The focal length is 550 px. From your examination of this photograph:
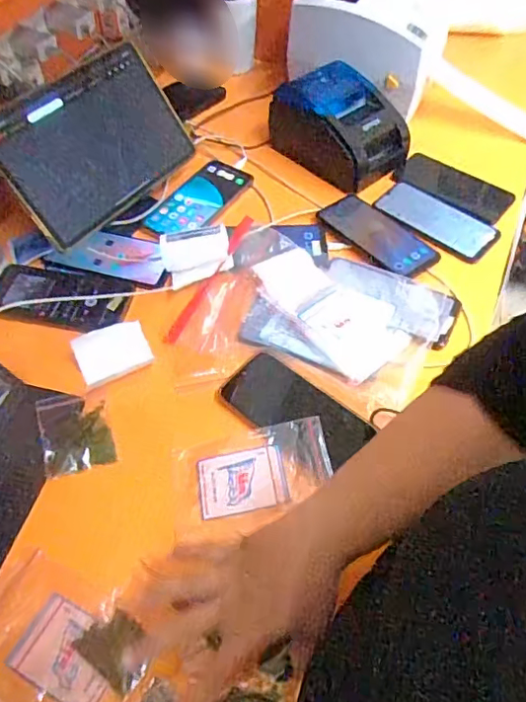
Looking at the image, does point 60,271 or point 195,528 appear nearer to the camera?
point 195,528

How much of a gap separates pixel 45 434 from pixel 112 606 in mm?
188

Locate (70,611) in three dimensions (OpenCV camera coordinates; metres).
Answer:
(-0.164, 0.222, 0.477)

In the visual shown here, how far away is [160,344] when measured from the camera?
2.090 feet

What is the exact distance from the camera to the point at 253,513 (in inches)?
20.54

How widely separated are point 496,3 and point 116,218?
95.6 cm

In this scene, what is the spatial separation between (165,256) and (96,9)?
566mm

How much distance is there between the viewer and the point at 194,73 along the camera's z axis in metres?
1.14

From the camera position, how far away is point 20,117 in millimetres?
638

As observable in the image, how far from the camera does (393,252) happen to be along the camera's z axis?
2.315 feet

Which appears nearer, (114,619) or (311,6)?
(114,619)

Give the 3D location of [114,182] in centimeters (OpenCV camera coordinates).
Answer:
(-19.8, -22.6, 73.3)

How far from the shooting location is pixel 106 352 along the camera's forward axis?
2.027 feet

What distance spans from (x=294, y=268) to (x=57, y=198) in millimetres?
308

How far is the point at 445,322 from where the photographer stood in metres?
0.64

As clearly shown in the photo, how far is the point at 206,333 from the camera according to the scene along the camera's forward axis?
63.6cm

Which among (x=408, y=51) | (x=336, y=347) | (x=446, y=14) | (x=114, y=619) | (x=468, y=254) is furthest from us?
(x=446, y=14)

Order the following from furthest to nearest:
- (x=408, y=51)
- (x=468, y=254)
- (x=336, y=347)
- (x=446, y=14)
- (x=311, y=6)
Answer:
(x=446, y=14) → (x=408, y=51) → (x=311, y=6) → (x=468, y=254) → (x=336, y=347)

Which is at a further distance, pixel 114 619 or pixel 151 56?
pixel 151 56

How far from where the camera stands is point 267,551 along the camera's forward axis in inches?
17.67

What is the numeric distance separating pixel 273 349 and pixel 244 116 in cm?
49.1

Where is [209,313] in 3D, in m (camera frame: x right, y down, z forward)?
(-0.062, -0.044, 0.646)

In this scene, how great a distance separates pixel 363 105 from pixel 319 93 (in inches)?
2.58
